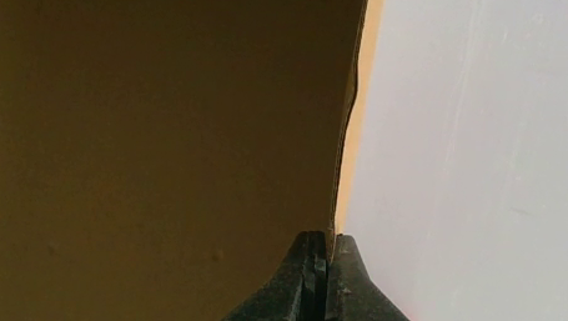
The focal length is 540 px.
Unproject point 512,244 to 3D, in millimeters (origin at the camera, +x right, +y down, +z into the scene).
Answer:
(242, 89, 548)

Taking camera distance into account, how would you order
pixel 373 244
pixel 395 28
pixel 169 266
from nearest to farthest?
pixel 169 266 < pixel 395 28 < pixel 373 244

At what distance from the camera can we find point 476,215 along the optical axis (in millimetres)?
556

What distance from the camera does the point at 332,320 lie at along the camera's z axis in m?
0.09

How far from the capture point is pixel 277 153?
0.587ft

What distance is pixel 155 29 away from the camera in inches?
7.50

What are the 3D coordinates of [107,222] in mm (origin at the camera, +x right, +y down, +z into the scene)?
(-62, 22, 201)

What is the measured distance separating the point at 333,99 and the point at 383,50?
41.3cm

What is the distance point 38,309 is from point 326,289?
15.1 cm

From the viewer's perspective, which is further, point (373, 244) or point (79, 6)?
point (373, 244)

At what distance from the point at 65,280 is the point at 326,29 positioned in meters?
0.13

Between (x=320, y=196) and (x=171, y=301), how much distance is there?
0.07 metres

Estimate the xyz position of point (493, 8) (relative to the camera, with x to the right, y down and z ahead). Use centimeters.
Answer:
(21.0, -15.3, 52.3)

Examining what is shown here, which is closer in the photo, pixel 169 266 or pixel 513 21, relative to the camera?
pixel 169 266

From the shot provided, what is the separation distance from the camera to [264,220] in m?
0.18

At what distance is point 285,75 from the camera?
0.18 meters

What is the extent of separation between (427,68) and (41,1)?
42.2 cm

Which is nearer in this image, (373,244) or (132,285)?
(132,285)

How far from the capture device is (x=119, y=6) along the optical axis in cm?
19.4

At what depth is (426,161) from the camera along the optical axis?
0.56 m

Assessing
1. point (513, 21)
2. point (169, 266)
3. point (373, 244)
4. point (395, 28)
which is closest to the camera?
point (169, 266)

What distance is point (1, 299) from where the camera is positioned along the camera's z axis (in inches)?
8.54

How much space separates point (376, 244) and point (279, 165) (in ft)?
1.44
